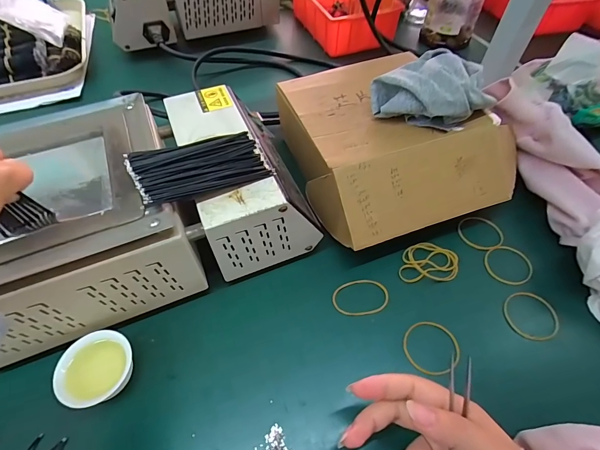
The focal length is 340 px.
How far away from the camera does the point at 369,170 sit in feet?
0.992

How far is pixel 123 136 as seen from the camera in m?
0.300

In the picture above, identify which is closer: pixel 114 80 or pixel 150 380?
pixel 150 380

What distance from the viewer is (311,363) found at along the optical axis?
0.924 ft

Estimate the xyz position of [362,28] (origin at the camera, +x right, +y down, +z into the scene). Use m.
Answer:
(0.101, -0.314, 0.538)

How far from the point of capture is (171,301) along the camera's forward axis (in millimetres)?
299

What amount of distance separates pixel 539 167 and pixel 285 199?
285mm

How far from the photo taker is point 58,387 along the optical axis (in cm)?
24.9

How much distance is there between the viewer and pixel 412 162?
0.312 m

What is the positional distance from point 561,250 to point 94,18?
2.769 feet

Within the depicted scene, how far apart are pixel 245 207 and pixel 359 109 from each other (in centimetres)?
17.5

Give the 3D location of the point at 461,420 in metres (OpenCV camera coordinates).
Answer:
(0.086, 0.103, 0.178)

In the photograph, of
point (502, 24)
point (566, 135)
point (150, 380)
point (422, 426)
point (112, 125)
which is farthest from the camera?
point (502, 24)

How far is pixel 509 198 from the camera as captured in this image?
0.328 meters

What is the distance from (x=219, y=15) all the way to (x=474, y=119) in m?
0.470

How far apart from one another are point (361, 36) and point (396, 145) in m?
0.330

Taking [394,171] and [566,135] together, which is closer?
[394,171]

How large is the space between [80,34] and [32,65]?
12.2 centimetres

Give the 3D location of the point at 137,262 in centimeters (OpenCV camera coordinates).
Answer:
(-12.0, 2.8, 24.8)

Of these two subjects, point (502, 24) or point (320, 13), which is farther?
point (320, 13)

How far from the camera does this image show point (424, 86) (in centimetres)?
30.5

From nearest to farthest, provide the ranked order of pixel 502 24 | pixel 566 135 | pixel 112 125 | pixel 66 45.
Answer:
pixel 112 125 < pixel 566 135 < pixel 502 24 < pixel 66 45

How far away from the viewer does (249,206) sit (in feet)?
0.853
